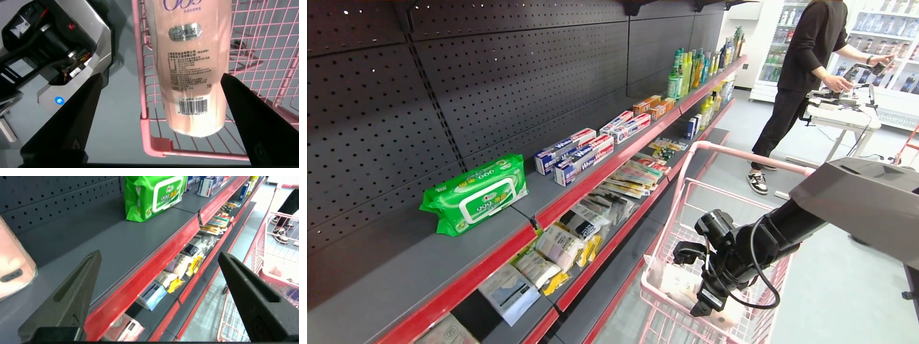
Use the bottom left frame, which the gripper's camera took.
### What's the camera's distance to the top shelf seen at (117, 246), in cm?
32.7

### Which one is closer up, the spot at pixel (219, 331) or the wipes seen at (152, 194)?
wipes seen at (152, 194)

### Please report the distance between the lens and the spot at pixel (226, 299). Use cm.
115.7

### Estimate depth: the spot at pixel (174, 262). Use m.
0.791

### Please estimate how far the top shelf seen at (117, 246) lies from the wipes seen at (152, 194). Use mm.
146

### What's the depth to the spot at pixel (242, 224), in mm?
1744

